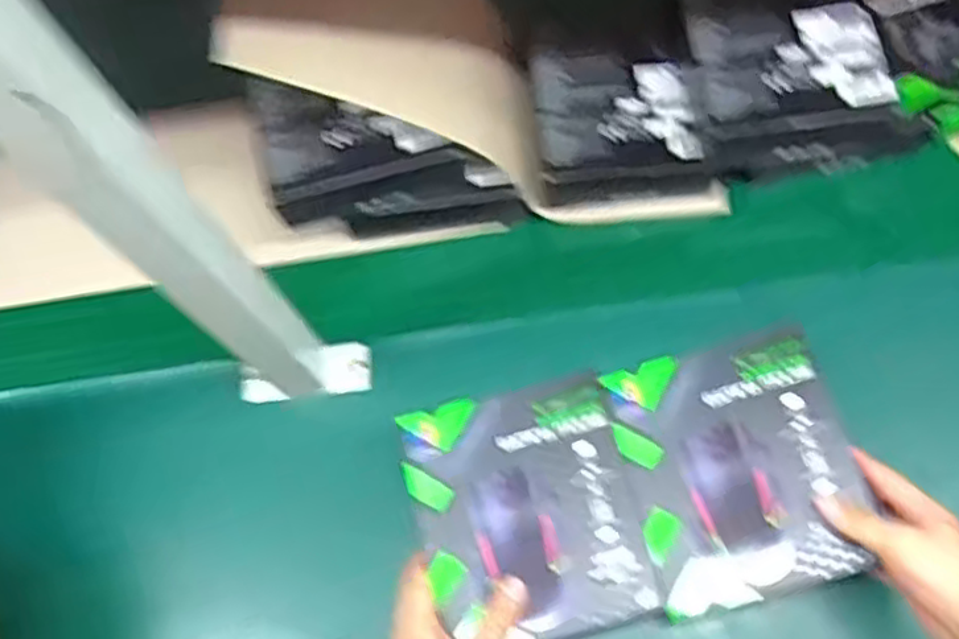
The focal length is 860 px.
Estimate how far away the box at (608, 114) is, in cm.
75.9
